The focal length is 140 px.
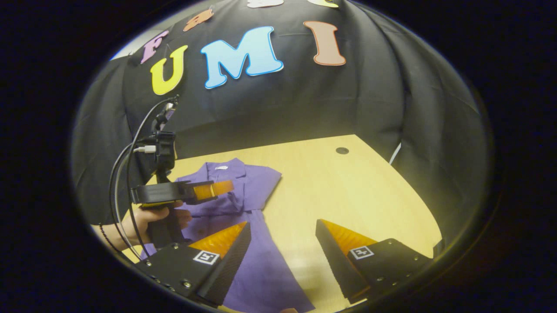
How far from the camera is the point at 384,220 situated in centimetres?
21.5

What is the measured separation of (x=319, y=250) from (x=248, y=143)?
56.2cm

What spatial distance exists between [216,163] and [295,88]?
0.473 m

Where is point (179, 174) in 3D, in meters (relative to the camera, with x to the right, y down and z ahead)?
(-0.474, 0.078, 0.535)

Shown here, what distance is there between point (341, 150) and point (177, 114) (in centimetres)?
79.7

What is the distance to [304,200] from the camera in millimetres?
321

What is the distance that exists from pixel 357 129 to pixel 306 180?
0.425m

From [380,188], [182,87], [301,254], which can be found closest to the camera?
[301,254]

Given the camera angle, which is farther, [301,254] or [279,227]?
[279,227]

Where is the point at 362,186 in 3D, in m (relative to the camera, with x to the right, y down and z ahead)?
(0.219, 0.080, 0.319)

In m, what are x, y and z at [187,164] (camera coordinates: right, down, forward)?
(-0.473, 0.029, 0.607)

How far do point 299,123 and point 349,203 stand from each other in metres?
0.429

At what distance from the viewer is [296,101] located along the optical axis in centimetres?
52.7

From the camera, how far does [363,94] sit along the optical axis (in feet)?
1.551

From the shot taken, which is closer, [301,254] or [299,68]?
[301,254]

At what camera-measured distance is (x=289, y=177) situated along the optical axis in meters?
0.407

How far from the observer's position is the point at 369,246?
0.219ft

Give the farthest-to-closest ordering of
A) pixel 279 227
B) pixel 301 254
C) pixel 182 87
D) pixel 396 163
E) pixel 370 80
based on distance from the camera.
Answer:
pixel 396 163 → pixel 182 87 → pixel 370 80 → pixel 279 227 → pixel 301 254

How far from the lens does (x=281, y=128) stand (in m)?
0.598

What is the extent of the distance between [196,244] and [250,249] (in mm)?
176

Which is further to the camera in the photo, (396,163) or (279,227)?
(396,163)

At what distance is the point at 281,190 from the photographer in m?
0.362

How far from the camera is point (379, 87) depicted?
1.358ft
